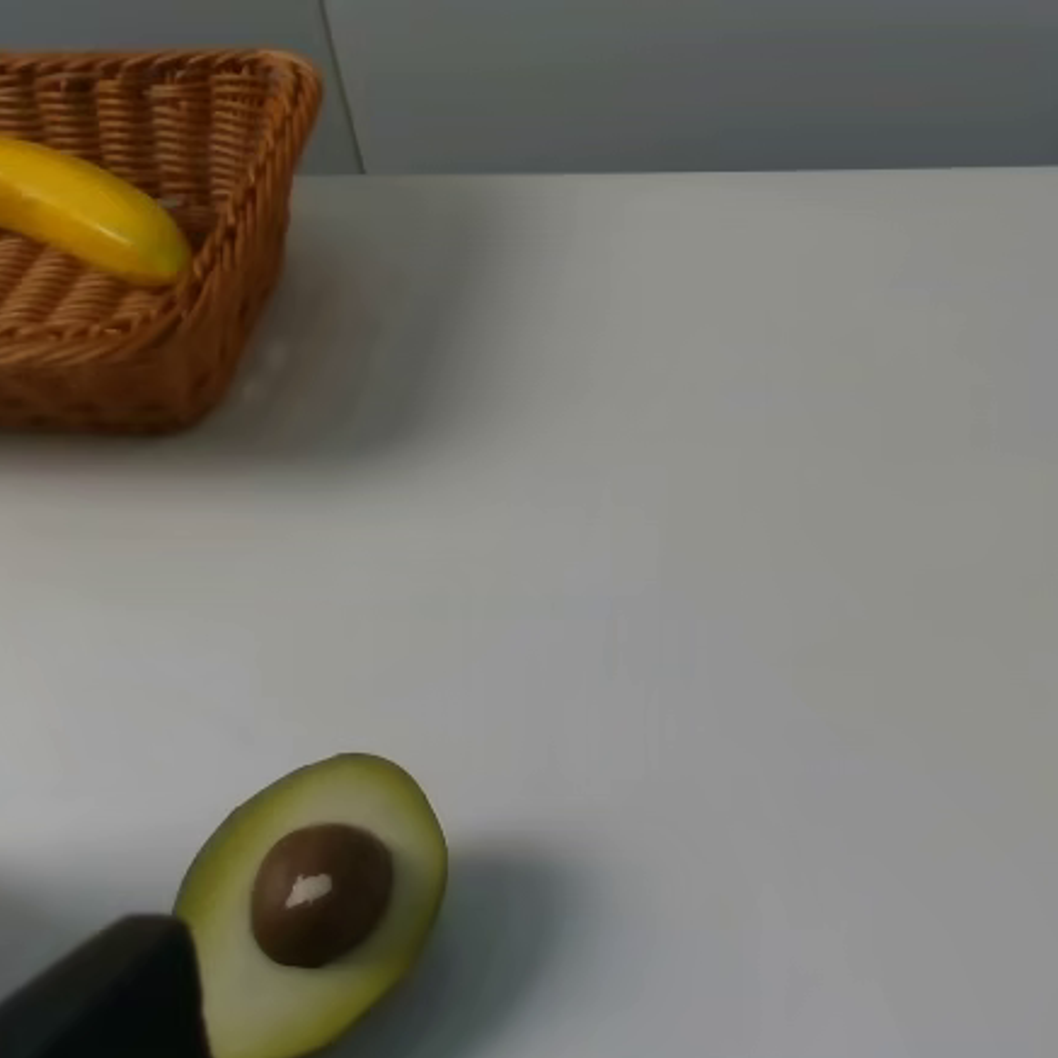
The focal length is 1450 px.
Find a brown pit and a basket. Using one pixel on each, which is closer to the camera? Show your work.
Brown pit: pixel (313, 909), depth ≈ 37.7 cm
Basket: pixel (112, 340), depth ≈ 49.9 cm
Depths: 37.7 < 49.9
Answer: brown pit
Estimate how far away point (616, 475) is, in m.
0.539
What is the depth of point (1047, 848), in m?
0.426
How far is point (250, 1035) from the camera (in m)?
0.370
